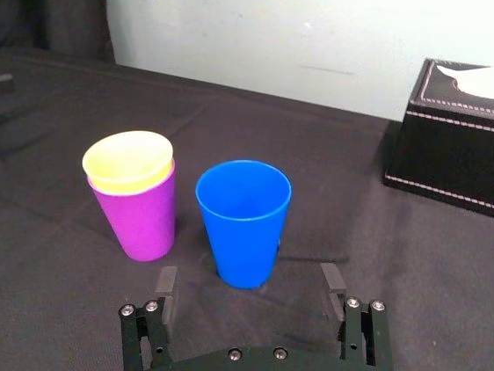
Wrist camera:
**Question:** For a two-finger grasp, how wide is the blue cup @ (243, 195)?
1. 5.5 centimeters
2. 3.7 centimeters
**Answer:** 1

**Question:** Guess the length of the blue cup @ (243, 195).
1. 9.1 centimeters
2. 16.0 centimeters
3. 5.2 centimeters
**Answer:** 1

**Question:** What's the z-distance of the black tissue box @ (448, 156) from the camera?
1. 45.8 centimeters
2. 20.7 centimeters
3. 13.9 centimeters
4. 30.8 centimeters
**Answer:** 4

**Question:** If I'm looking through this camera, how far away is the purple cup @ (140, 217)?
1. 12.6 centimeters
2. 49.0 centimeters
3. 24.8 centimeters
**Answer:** 3

